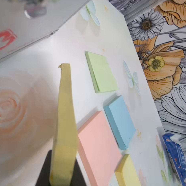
Point (113,159) is how far from the camera (metres)?
Answer:
Approximately 0.238 meters
does point (148,24) sit further than 0.4 meters away from the lens
Answer:
Yes
I need to know: is point (47,162) over 0.2 meters from the camera?
Answer:
No
Is point (116,152) less than 0.6 meters away from where the picture was taken?
Answer:
Yes
Is point (123,76) or point (127,136) the nearer one?
Answer:
Point (127,136)
Does point (139,14) sit beyond the 1 meter mark from the camera?
Answer:
No
